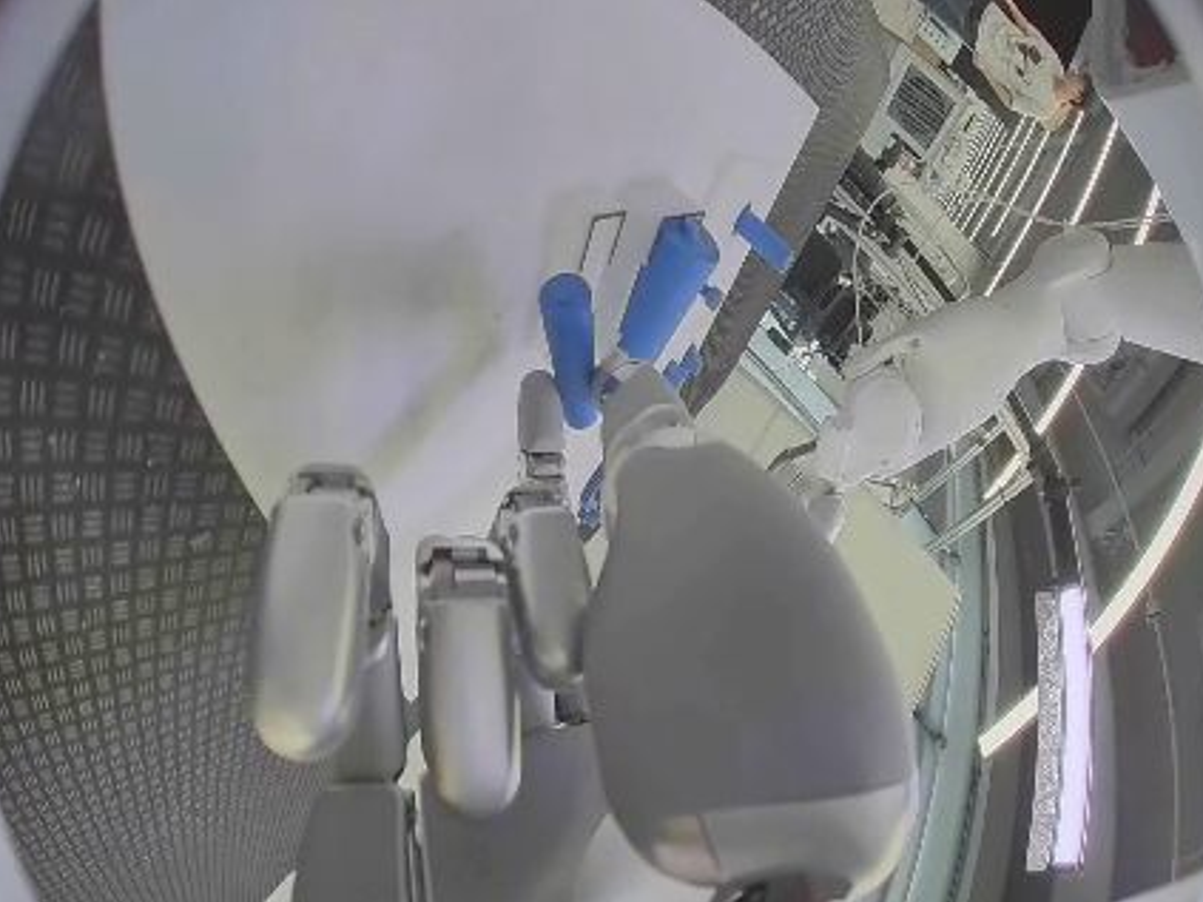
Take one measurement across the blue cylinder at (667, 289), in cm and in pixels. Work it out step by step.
Actual size ≈ 2.4 cm
Edge pixels: (637, 275), (691, 301)
Size in the image = √((691 − 637)² + (301 − 275)²) = 60 px
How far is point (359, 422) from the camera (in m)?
0.101
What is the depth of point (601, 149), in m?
0.111
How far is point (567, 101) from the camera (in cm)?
8.8
